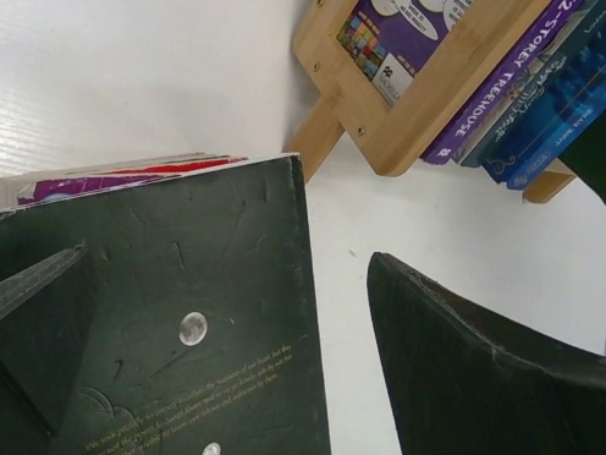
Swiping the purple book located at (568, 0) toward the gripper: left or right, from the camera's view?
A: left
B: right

A

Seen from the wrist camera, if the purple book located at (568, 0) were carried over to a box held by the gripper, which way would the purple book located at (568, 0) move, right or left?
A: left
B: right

A

